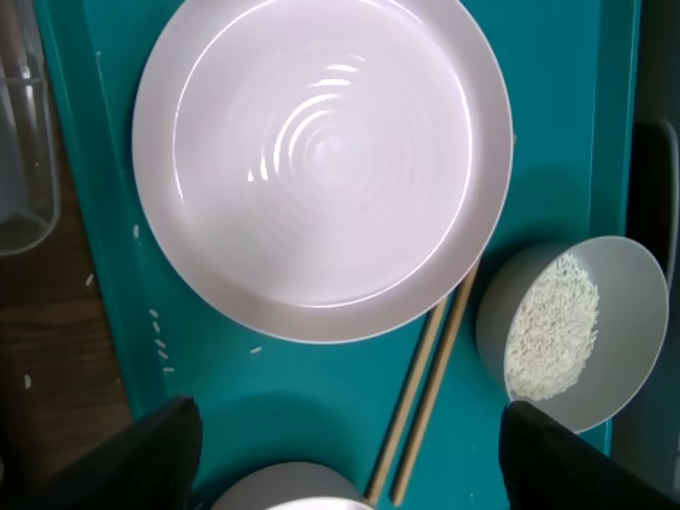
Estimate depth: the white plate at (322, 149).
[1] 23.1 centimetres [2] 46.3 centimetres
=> 1
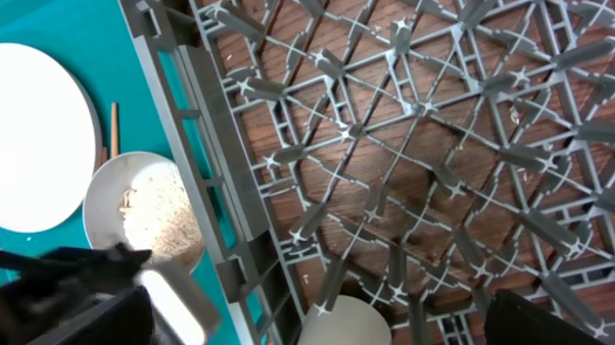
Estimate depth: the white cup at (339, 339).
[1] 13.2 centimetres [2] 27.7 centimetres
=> 2
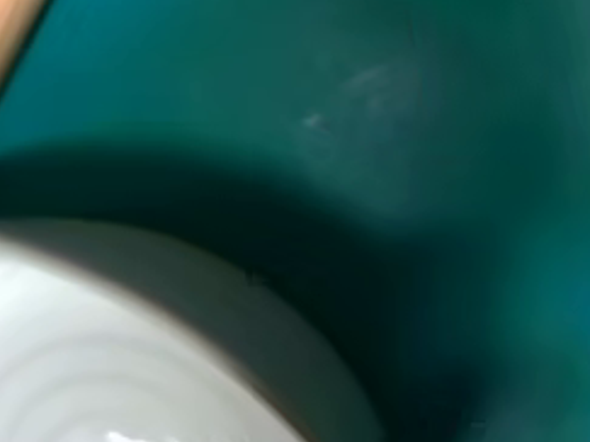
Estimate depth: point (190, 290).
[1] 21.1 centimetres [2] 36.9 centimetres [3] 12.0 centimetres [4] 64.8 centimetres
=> 3
